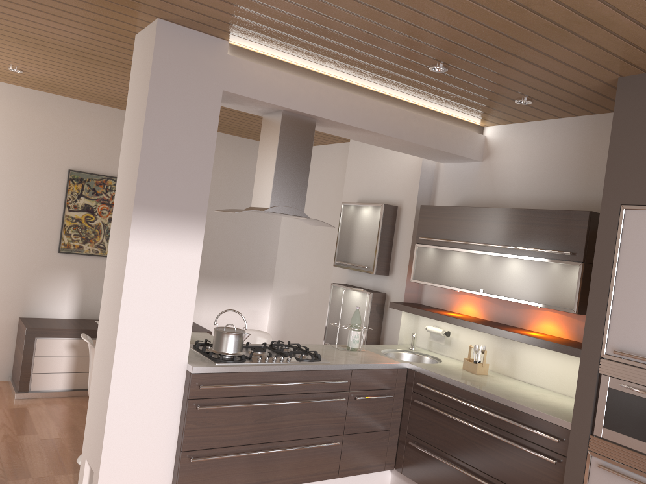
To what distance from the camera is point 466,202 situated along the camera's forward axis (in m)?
4.47

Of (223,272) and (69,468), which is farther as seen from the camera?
(223,272)

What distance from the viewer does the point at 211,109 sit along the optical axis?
316 cm

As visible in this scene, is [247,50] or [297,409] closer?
[247,50]

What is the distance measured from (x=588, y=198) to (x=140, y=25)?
9.38ft

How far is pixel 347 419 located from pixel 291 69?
2241 mm

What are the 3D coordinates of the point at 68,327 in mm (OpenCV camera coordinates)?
(-2281, 765, 5166)

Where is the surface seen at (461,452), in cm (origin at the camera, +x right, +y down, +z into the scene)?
(86, 130, 355)

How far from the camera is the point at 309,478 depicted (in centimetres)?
362

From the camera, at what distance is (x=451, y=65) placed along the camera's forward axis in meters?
3.08

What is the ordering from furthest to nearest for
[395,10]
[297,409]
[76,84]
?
[76,84] > [297,409] > [395,10]

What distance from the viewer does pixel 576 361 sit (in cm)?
359

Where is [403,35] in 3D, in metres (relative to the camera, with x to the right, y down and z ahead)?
(0.38, -0.99, 2.75)

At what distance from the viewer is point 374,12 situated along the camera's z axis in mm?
2525

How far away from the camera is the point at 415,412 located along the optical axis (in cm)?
392

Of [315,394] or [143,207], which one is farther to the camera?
[315,394]

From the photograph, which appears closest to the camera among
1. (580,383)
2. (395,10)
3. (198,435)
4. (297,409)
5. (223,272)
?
(395,10)

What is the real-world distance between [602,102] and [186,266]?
8.51 feet

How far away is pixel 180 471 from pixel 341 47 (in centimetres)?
244

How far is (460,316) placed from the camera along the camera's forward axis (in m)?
4.16

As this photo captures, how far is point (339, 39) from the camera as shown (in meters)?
2.92

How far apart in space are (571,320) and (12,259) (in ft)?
15.5

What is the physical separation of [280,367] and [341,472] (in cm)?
91
